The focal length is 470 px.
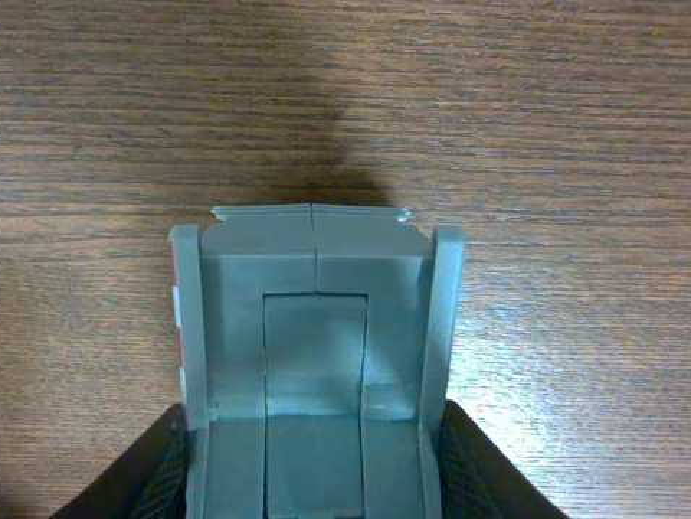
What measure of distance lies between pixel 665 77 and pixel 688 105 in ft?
0.04

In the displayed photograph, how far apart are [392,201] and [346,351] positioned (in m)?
0.07

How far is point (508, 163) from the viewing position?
139 millimetres

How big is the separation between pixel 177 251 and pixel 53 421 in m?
0.12

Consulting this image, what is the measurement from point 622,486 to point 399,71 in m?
0.17

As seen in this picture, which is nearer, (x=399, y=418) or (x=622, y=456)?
(x=399, y=418)

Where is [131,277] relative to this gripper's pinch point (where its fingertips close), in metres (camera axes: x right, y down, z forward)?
(-0.055, -0.029, 0.043)

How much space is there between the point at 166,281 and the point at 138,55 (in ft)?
0.21

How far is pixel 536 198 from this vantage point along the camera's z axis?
0.471 feet

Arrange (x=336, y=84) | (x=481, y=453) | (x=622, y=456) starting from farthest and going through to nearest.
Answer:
(x=622, y=456) → (x=336, y=84) → (x=481, y=453)

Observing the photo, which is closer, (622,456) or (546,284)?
(546,284)

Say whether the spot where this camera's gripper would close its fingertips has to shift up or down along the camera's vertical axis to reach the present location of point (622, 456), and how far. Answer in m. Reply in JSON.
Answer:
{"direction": "down", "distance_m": 0.036}

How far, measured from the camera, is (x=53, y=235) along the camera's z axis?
0.428 ft

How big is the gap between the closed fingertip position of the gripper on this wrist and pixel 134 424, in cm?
8.8

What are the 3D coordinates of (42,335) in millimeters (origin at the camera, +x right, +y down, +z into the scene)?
(-97, 24, 140)

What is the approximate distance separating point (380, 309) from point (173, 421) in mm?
42

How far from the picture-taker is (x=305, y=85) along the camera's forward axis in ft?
0.41

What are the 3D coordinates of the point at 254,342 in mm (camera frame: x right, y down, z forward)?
(-16, 15, 82)

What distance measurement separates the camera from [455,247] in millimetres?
81

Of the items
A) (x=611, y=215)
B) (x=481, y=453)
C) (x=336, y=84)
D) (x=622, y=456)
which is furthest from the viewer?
(x=622, y=456)

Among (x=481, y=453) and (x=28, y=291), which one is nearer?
(x=481, y=453)

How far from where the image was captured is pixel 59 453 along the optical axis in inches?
6.03

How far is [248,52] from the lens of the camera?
0.400ft

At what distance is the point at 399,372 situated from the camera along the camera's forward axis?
0.283 feet

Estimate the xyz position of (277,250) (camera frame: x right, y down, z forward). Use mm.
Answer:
(-12, -2, 80)

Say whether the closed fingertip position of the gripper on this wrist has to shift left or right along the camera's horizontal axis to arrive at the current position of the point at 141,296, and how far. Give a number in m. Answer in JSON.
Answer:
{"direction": "left", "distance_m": 0.053}

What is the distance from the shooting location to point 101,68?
0.12m
